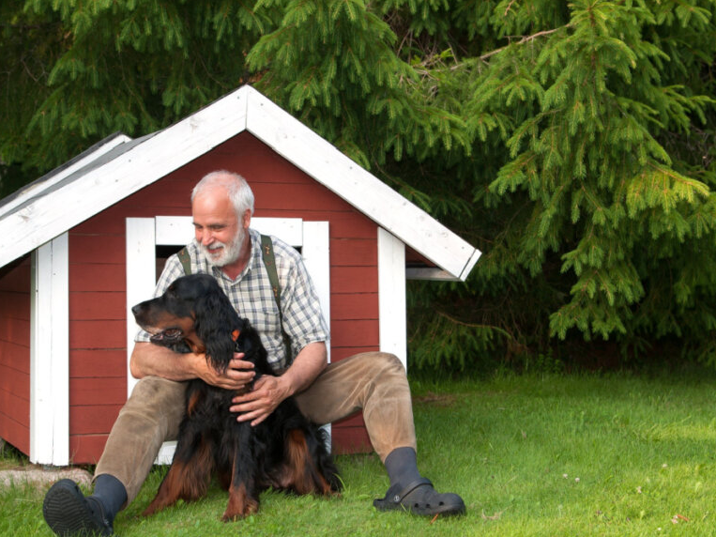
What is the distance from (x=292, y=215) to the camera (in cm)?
498

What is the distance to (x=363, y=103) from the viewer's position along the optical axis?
620 centimetres

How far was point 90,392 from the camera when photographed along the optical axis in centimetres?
455

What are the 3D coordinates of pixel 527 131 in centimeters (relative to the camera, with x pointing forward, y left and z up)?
(590, -113, 91)

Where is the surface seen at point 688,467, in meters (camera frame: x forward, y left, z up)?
(4.42, -1.64, -0.99)

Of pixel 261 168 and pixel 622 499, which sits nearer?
pixel 622 499

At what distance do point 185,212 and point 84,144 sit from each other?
10.5 feet

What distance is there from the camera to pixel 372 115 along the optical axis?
20.7ft

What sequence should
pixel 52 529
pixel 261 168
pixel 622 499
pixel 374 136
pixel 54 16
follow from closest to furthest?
1. pixel 52 529
2. pixel 622 499
3. pixel 261 168
4. pixel 374 136
5. pixel 54 16

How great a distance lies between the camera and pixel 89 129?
6846 millimetres

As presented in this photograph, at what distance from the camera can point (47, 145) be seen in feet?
23.9

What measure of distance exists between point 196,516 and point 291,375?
731 millimetres

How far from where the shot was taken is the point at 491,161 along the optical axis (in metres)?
6.87

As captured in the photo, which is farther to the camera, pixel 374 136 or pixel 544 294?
pixel 544 294

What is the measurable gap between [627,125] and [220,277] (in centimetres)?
291

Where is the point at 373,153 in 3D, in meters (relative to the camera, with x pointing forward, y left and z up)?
(6.46, -0.11, 0.84)

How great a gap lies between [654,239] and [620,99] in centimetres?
110

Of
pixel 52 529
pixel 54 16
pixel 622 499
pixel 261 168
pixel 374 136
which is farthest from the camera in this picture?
pixel 54 16

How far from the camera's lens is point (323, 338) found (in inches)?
162

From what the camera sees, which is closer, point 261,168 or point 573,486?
point 573,486

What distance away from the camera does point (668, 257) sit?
23.4 ft

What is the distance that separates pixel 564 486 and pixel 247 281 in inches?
70.1

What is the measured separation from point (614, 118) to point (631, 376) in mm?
3283
